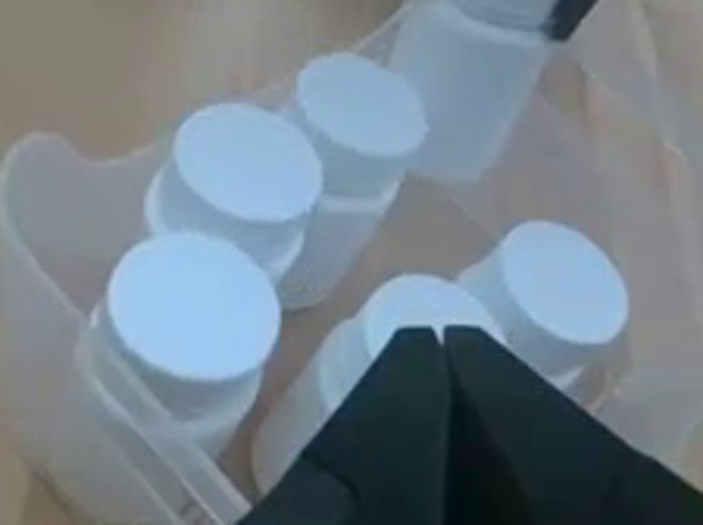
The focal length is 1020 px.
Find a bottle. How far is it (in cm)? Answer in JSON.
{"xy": [239, 185], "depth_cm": 23.2}
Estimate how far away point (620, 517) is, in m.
0.068
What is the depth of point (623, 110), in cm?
43.7
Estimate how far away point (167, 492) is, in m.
0.213
